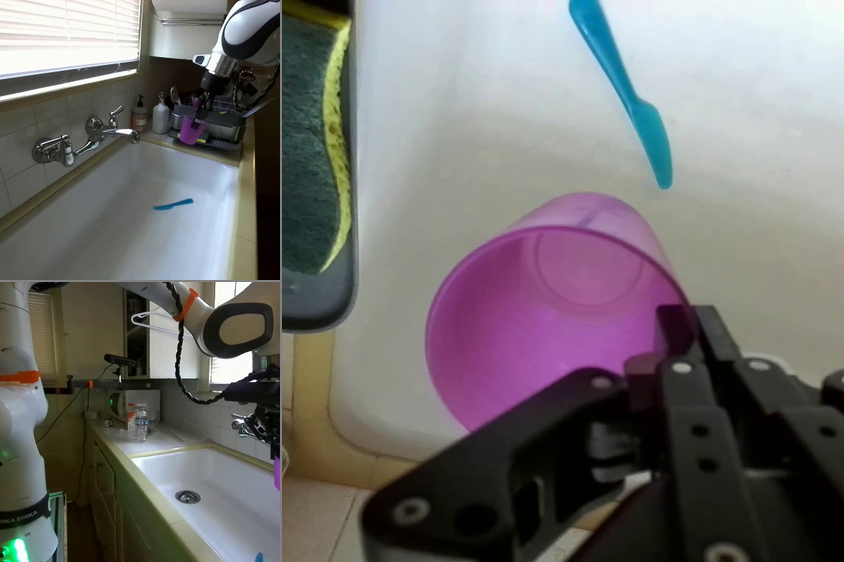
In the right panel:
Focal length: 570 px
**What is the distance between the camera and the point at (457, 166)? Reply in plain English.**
Depth: 488 mm.

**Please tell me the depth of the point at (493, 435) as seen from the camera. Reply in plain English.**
Estimated at 103 mm.

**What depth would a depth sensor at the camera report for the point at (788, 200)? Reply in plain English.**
Depth: 508 mm.

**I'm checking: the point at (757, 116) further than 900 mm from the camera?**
Nope

